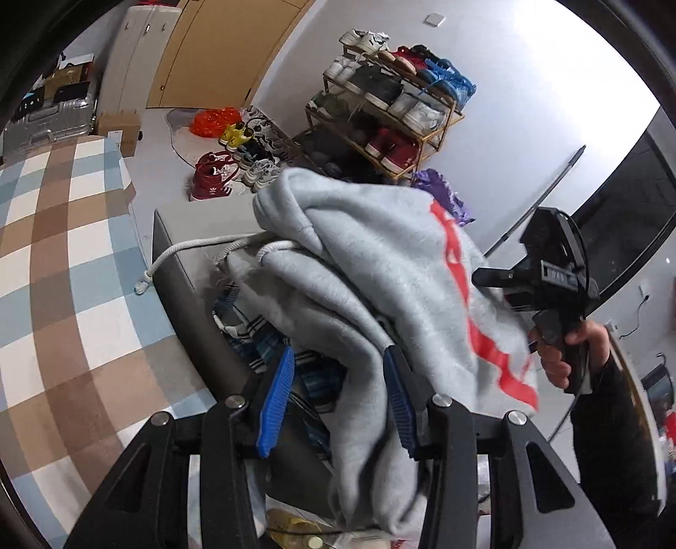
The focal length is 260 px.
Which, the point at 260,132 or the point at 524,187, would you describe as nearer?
the point at 524,187

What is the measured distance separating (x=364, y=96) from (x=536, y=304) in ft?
3.20

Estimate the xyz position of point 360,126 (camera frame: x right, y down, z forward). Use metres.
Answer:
(0.090, -0.652, 0.904)

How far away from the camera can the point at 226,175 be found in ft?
2.82

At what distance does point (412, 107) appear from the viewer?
29.13 inches

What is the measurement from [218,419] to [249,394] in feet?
0.05

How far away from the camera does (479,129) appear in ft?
2.62

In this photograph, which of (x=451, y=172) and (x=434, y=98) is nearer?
(x=434, y=98)

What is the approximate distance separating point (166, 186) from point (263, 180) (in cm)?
43.9

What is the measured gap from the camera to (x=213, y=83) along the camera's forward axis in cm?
116.3

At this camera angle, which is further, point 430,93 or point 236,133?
point 236,133

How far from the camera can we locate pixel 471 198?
918 mm

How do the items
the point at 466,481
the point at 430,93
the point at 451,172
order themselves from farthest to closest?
the point at 451,172, the point at 430,93, the point at 466,481

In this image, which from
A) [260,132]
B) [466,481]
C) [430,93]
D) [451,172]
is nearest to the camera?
[466,481]

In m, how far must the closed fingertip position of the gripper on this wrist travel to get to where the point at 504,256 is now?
1.06

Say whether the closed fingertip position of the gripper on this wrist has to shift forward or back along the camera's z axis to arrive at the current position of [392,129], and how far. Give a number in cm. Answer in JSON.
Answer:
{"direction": "forward", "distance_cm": 69.4}

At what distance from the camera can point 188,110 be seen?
1.15m

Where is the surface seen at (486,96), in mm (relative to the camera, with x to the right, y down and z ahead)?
(614, -794, 722)

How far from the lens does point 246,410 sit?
0.07m

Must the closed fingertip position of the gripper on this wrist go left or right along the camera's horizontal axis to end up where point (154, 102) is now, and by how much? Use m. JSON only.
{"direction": "left", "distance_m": 1.131}

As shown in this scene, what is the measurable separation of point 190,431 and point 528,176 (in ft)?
3.82

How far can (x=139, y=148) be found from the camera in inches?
29.20

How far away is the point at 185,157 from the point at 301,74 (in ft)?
3.20

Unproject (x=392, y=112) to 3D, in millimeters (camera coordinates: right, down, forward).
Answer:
(202, -649, 784)

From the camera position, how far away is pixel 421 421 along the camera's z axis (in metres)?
0.07

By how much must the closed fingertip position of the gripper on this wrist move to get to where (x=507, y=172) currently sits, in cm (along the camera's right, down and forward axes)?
(67.5, -49.7, 66.8)

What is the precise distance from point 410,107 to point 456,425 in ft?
3.28
